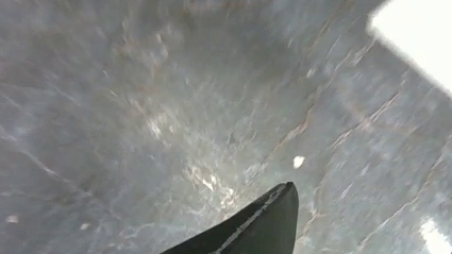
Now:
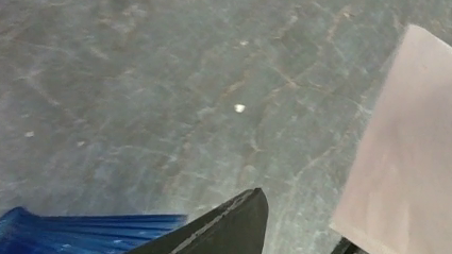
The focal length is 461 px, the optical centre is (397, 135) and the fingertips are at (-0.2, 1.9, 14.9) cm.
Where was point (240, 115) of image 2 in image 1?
[298, 171]
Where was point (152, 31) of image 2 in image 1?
[190, 61]
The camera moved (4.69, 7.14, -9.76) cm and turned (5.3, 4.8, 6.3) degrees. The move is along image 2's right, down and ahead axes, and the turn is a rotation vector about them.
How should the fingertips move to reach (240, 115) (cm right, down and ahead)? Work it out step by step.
Match in image 1: (298, 171)
Lens distortion: small
Without the rotation = (298, 171) rotated by (-5.3, -4.8, -6.3) degrees = (262, 229)
Parallax in y = 229 - 115 = 114 px
Pixels from centre = 229 - 135 = 94 px
Depth = (focal length * move down - pixels from centre * move ahead) / parallax = (461 * 7.14 - 94 * (-9.76)) / 114 = (3291.54 - (-917.44)) / 114 = 4208.98 / 114 = 36.9 cm
Right of the camera = (x - centre x) * depth / focal length = (240 - 397) * 36.9 / 461 = -12.6 cm
Down from the camera = (y - centre y) * depth / focal length = (115 - 135) * 36.9 / 461 = -1.6 cm
From the fingertips = (right, down, depth) - fingertips = (-12.6, -1.6, 36.9) - (-0.2, 1.9, 14.9) = (-12.4, -3.5, 22.0) cm
Is that point where the fingertips would close? no
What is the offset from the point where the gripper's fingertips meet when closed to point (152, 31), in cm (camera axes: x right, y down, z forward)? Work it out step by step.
Match in image 1: (190, 61)
Lens distortion: small
Without the rotation = (190, 61) rotated by (-5.3, -4.8, -6.3) degrees = (139, 128)
Parallax in y = 128 - 31 = 97 px
Pixels from centre = 128 - 135 = -7 px
Depth = (focal length * move down - pixels from centre * move ahead) / parallax = (461 * 7.14 - (-7) * (-9.76)) / 97 = (3291.54 - 68.32) / 97 = 3223.22 / 97 = 33.2 cm
Right of the camera ~ -17.8 cm
Down from the camera ~ -7.6 cm
From the fingertips = (right, down, depth) - fingertips = (-17.8, -7.6, 33.2) - (-0.2, 1.9, 14.9) = (-17.6, -9.5, 18.3) cm
Is that point where the fingertips would close? no
